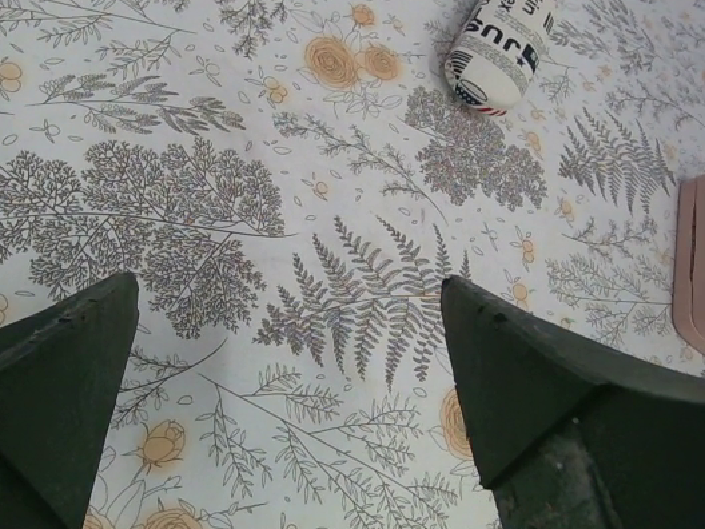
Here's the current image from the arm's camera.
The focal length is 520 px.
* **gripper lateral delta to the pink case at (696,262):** right: 328 millimeters
